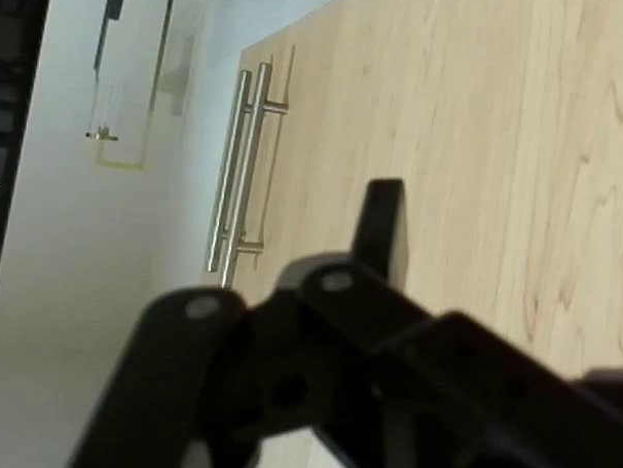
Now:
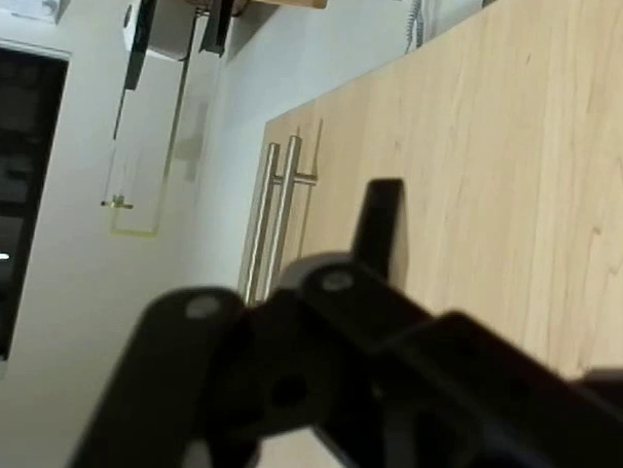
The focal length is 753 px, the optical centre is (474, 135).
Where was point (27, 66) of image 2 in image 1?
out of view
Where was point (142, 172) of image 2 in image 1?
[127, 104]
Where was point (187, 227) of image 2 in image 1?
[174, 161]
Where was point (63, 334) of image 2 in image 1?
[50, 264]
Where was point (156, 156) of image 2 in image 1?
[142, 89]
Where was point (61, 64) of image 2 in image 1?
out of view
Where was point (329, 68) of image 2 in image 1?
[314, 1]
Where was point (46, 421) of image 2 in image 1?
[35, 347]
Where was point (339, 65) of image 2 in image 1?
out of view
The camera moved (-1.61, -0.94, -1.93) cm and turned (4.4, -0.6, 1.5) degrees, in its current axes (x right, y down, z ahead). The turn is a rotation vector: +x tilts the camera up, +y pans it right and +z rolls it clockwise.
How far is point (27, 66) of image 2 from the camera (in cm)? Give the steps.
Match in image 1: out of view, so can't triangulate
Depth ≈ 437.9 cm
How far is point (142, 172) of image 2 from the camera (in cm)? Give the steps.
Match in image 1: (127, 104)
Lens distortion: small
Corrected for the turn = (127, 104) rotated by (-4.4, 0.6, -1.5) degrees = (136, 171)
Parallax in x = 136 − 142 = -6 px, too small to triangulate
Depth ≈ 424.1 cm
